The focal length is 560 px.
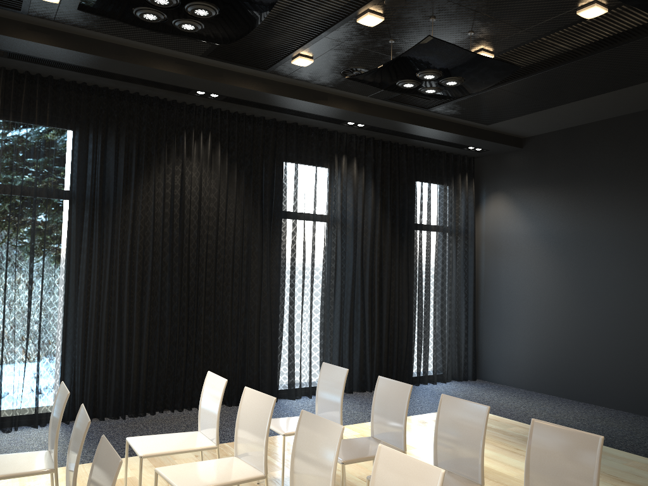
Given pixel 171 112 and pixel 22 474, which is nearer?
pixel 22 474

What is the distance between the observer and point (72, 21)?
4.80 metres

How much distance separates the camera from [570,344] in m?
7.49

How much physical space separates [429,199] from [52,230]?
505cm

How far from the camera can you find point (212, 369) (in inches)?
249

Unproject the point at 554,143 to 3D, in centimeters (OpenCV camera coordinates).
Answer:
(323, -140, 787)

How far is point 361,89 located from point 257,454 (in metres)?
4.40

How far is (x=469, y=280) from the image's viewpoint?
8.70 m

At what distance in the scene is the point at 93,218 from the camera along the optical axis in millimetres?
5850

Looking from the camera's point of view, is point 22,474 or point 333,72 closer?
point 22,474

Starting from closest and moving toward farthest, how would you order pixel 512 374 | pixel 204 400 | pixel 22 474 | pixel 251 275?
pixel 22 474
pixel 204 400
pixel 251 275
pixel 512 374

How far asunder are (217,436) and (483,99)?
4.91m

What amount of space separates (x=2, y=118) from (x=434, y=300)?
586 cm

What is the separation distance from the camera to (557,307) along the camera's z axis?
7690 mm

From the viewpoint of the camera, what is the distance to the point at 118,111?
5.99 m

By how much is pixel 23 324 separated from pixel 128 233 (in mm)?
1320

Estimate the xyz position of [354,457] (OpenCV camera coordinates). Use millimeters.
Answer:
(181, 1292, 3376)

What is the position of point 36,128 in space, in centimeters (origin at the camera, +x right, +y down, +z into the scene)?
(-282, -112, 549)

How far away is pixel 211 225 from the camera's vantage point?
6.52 meters

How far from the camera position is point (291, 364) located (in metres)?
6.88

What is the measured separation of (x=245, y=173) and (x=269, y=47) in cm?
184

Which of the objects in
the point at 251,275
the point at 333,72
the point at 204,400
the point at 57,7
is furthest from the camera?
the point at 251,275

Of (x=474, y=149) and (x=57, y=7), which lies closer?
(x=57, y=7)
